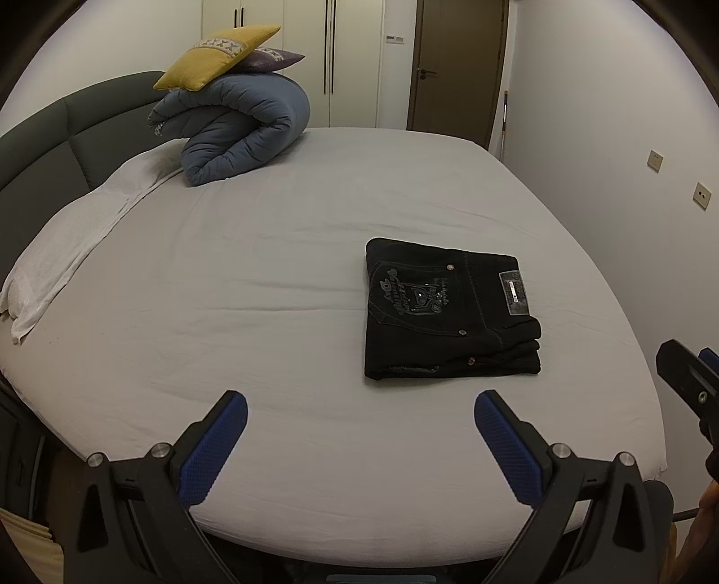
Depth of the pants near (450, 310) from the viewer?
34.4 cm
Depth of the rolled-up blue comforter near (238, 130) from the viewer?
75.3 cm
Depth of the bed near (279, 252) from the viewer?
45.7 cm
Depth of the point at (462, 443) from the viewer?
24.1 cm
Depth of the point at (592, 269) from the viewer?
46.7 cm
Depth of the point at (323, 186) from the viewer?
66.5 cm
